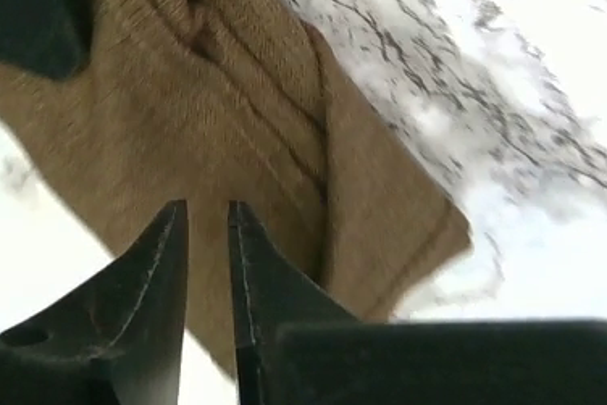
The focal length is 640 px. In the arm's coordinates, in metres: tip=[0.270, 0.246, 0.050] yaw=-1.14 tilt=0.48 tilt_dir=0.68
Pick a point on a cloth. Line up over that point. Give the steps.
Cloth: pixel (209, 100)
Going straight down, the gripper lands at: (220, 175)
Error right in the image ≈ -0.003 m
Error up in the image ≈ 0.020 m
Image right, in the arm's axes = (cos(yaw), sin(yaw)) = (cos(-1.14), sin(-1.14)) = (0.418, -0.909)
Image up, in the arm's axes = (-sin(yaw), cos(yaw)) = (0.909, 0.418)
Move = error right * image right + error up * image up = -0.003 * (0.418, -0.909) + 0.020 * (0.909, 0.418) = (0.017, 0.011) m
Target = tip + move = (0.270, 0.246) + (0.017, 0.011) = (0.287, 0.257) m
Length of the move = sqrt(0.017^2 + 0.011^2) = 0.02025 m
Already lined up (within 0.02 m)? 0.02025 >= 0.02, so no
